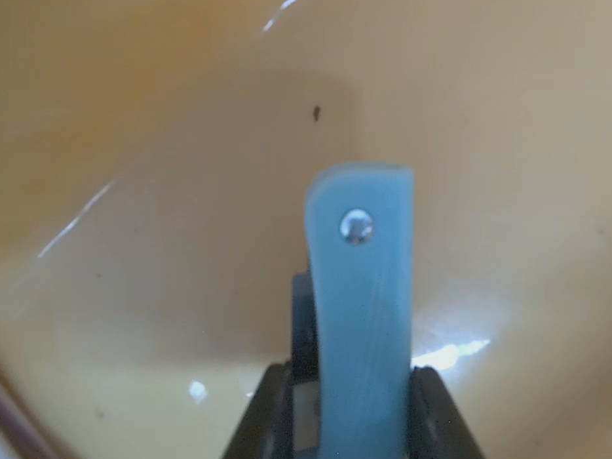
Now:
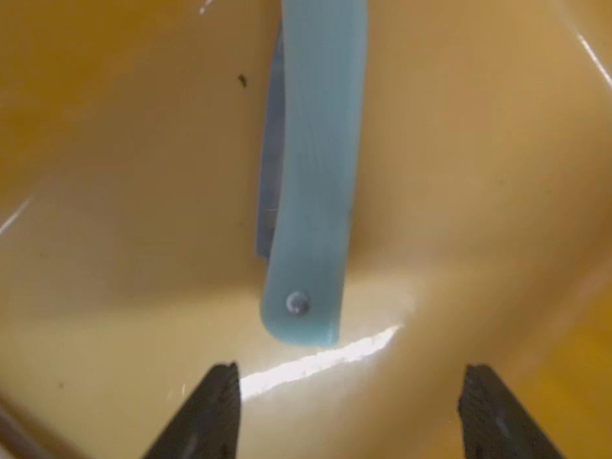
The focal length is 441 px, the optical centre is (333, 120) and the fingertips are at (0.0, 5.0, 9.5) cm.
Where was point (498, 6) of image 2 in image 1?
out of view
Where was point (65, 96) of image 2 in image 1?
[122, 112]
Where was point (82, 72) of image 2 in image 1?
[141, 89]
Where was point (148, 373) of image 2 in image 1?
[189, 414]
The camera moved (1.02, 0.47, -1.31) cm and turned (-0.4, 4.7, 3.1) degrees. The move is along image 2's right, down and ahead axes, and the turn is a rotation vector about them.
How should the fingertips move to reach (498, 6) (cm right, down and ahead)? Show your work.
Same point in image 1: out of view, so can't triangulate
Depth ~ 12.1 cm
Right of the camera ~ 4.5 cm
Down from the camera ~ -2.9 cm
Offset = (right, down, depth) - fingertips = (4.5, -2.9, 12.1) - (0.0, 5.0, 9.5) = (4.5, -7.9, 2.6) cm
Would closing now pinch that exact spot? no
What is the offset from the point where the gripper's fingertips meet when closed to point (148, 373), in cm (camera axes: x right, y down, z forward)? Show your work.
Same point in image 1: (189, 414)
Lens distortion: small
Without the rotation = (189, 414) rotated by (0.4, -4.7, -3.1) degrees = (165, 427)
Parallax in y = 427 - 373 = 54 px
Pixels from centre = 427 - 120 = 307 px
Depth = (focal length * move down - pixels from centre * move ahead) / parallax = (441 * 0.47 - 307 * (-1.31)) / 54 = (207.27 - (-402.17)) / 54 = 609.44 / 54 = 11.3 cm
Right of the camera ~ -4.8 cm
Down from the camera ~ 6.1 cm
Offset = (right, down, depth) - fingertips = (-4.8, 6.1, 11.3) - (0.0, 5.0, 9.5) = (-4.8, 1.1, 1.8) cm
Would closing now pinch that exact spot? maybe
